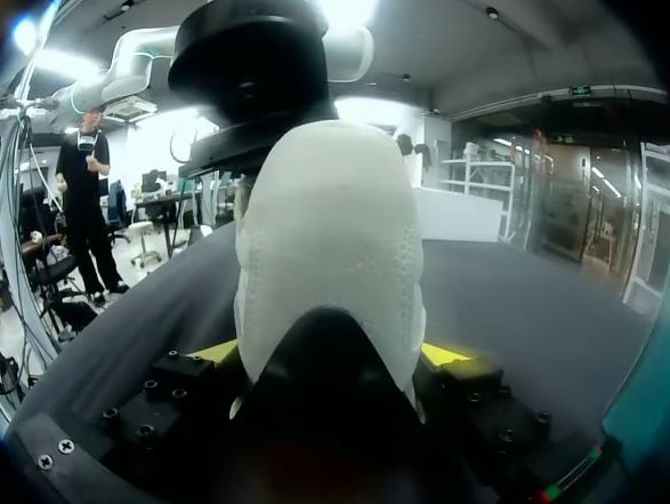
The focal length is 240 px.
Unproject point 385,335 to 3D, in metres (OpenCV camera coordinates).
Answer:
(0.017, 0.027, 0.075)

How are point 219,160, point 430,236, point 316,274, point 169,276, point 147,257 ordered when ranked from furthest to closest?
point 147,257 > point 430,236 > point 169,276 > point 219,160 > point 316,274

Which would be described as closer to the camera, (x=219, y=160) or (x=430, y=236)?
(x=219, y=160)

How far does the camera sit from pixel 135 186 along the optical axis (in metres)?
3.489

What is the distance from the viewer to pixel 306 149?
0.078 metres

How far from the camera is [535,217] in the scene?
2.604 meters

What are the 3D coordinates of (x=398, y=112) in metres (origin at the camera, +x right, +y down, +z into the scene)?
(1.317, -2.864, 4.243)

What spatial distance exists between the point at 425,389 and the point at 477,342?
10.0 cm

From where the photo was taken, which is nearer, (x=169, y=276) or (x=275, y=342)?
(x=275, y=342)

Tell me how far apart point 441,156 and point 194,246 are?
17.096ft

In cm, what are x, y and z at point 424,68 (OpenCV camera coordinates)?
(159.3, -327.9, 315.1)

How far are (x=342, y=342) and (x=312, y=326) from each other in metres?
0.010

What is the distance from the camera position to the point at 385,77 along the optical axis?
389.1 centimetres

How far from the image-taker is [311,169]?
0.075m

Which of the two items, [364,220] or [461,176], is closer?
[364,220]

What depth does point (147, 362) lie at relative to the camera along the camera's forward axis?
10.7 centimetres

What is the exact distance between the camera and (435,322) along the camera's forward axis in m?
0.179

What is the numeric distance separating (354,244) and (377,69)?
4965 mm

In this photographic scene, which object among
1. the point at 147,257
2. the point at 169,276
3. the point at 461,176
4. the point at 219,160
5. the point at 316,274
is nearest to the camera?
the point at 316,274

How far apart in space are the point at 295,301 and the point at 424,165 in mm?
5150

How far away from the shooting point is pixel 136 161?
3.370 metres

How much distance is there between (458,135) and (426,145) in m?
0.908

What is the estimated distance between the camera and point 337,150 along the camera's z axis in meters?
0.077
